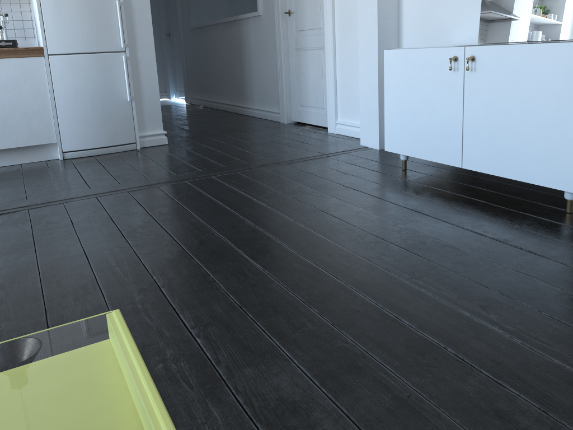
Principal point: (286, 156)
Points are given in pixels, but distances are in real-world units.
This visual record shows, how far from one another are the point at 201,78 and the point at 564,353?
21.9ft

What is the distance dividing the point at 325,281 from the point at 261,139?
2.79 metres

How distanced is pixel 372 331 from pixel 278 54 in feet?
13.5

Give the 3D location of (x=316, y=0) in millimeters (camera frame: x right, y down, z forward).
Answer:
(280, -1427, 4526)

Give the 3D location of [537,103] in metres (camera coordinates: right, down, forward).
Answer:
(1.08, -0.23, 2.12)

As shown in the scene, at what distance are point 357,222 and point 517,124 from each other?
848 mm

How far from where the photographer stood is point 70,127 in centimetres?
389

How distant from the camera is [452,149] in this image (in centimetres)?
257

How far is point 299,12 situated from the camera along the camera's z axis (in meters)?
4.81

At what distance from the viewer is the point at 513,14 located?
2.73m

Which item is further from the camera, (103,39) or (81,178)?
(103,39)

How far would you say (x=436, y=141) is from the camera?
2.67 m

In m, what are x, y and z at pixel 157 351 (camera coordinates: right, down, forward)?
(-0.34, 0.51, 1.29)

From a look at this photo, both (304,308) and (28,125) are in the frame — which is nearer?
(304,308)

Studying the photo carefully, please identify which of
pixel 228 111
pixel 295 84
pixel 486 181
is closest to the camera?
pixel 486 181

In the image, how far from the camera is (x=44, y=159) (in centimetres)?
391

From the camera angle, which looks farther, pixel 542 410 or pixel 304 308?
pixel 304 308

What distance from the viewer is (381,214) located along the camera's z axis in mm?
2264

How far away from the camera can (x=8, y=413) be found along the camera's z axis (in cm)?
780

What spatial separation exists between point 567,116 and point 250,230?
1.40m

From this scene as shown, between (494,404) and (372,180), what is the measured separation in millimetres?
1851

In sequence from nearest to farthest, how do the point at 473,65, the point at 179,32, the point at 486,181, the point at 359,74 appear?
the point at 473,65
the point at 486,181
the point at 359,74
the point at 179,32

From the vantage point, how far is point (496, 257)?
176 centimetres
